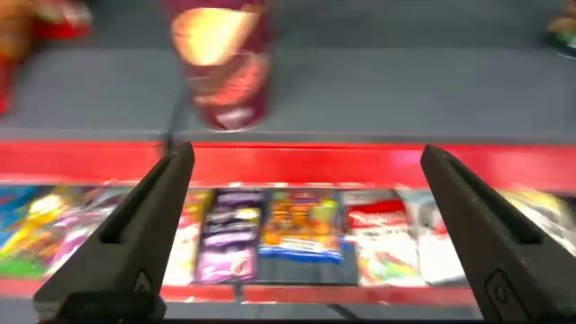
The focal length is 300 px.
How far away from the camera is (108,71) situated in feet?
1.012

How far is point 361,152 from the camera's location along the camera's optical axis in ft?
0.779

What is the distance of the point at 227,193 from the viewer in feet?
2.206

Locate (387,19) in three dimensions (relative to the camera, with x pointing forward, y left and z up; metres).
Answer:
(0.375, -0.127, 0.190)

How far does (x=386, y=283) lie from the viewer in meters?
0.566

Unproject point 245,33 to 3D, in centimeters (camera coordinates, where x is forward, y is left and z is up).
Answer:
(19.1, 2.8, 8.7)

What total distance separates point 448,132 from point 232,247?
1.546 ft

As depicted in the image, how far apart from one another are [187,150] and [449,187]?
0.102 meters

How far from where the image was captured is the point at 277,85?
290 millimetres

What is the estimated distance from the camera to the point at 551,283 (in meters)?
0.066

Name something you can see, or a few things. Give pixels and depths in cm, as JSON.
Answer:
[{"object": "maroon can", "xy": [221, 62], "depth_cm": 20.0}]

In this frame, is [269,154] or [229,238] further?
[229,238]

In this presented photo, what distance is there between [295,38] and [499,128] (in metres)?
0.230

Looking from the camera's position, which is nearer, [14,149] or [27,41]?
[14,149]

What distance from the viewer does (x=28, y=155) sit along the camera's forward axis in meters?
0.262

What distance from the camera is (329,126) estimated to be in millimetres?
249

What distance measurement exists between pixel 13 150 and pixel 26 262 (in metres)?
0.443

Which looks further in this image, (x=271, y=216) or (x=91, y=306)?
(x=271, y=216)
